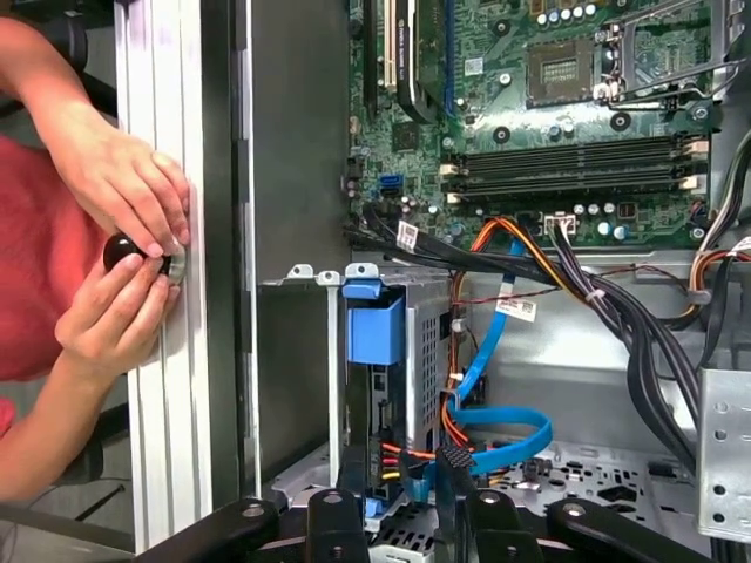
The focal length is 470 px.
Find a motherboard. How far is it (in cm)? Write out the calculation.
Position in the image: (491, 108)
Endpoints: (350, 120), (717, 126)
Apparent size = √((717 - 350)² + (126 - 120)²) = 367 px
Actual size ≈ 24.9 cm
Distance = focal length · actual size / apparent size = 470 · 24.9 / 367 = 31.9 cm
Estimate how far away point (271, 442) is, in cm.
26.6
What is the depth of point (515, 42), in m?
0.323
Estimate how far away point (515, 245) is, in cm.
29.4
